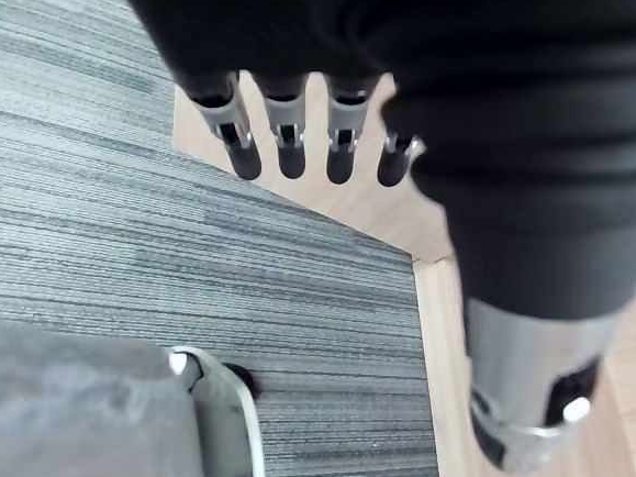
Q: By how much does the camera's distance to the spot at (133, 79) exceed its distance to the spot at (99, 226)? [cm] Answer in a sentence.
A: How much farther the spot at (133, 79) is than the spot at (99, 226) from the camera: 10.8 centimeters.
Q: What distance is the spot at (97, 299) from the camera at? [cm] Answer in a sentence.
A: The camera sees the spot at (97, 299) at a depth of 36.1 centimeters.
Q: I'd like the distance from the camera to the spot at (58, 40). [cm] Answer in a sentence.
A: The distance between the lens and the spot at (58, 40) is 48.1 centimeters.
